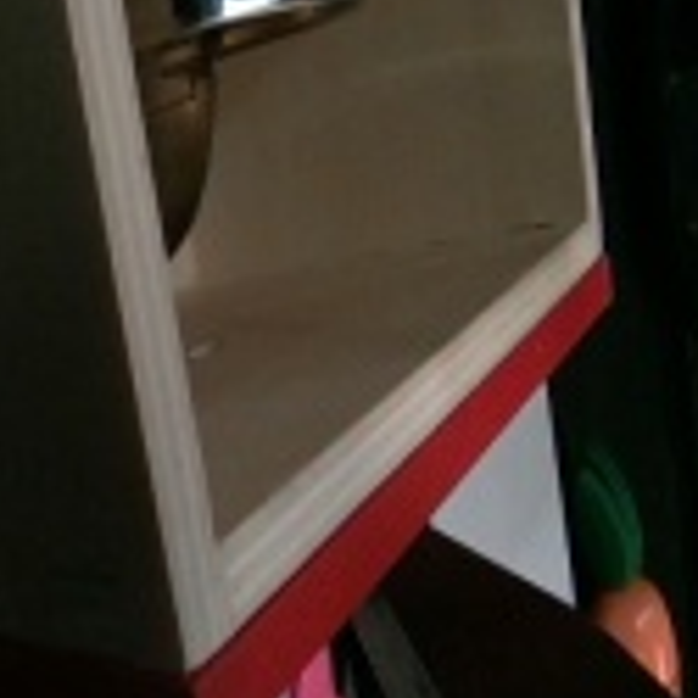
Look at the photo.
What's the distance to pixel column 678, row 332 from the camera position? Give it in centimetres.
59.3
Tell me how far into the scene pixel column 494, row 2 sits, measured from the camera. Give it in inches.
5.6
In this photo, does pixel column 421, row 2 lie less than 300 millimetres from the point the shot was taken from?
yes
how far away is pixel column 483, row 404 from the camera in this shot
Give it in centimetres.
11.0
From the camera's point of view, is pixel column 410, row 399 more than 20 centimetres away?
no
